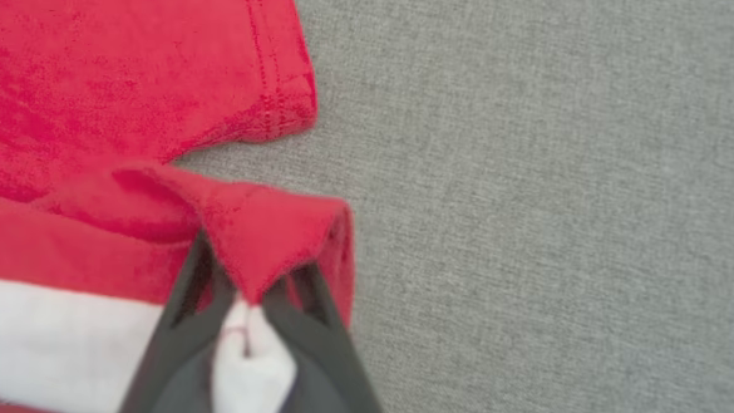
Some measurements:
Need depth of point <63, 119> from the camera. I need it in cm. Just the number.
19.3
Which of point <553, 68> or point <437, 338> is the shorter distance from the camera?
point <437, 338>
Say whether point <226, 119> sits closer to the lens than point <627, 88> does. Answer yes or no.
yes
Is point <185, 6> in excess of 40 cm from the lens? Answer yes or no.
no
